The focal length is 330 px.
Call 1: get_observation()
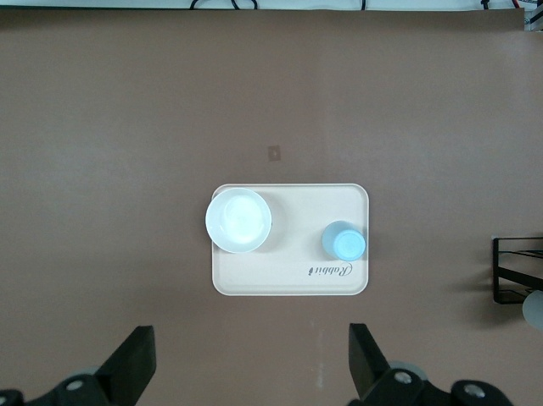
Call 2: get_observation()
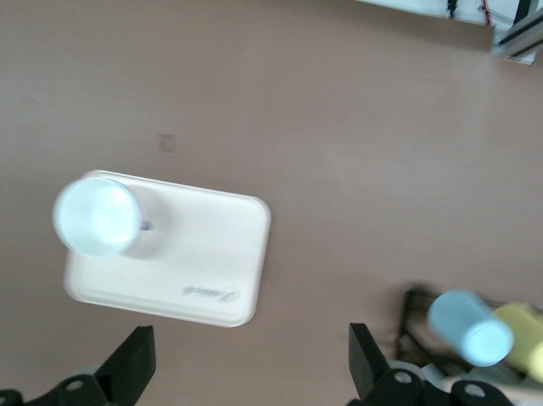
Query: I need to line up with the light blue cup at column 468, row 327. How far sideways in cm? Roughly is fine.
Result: Approximately 26 cm to the right.
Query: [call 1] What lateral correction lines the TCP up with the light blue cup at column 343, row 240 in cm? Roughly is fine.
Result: Just about 13 cm to the right.
